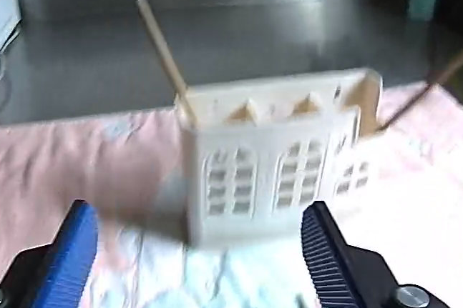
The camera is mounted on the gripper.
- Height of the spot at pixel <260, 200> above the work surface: 2.3 in.
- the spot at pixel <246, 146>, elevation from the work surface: 4.8 in.
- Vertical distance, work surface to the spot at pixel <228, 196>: 2.7 in.
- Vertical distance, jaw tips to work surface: 9.1 in.
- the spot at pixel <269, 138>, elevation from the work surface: 5.0 in.
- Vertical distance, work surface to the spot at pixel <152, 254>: 0.0 in.
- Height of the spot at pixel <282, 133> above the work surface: 5.2 in.
